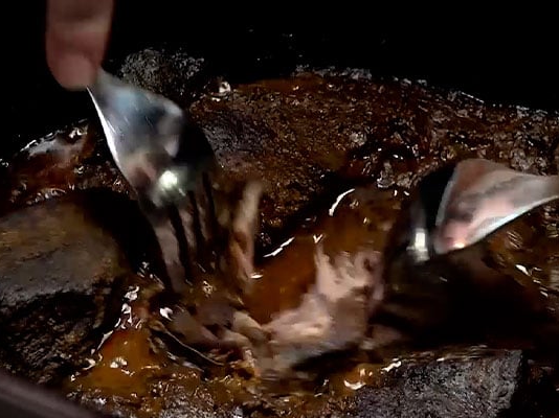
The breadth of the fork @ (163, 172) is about 1.1 in.
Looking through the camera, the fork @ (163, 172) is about 17.8 in away.
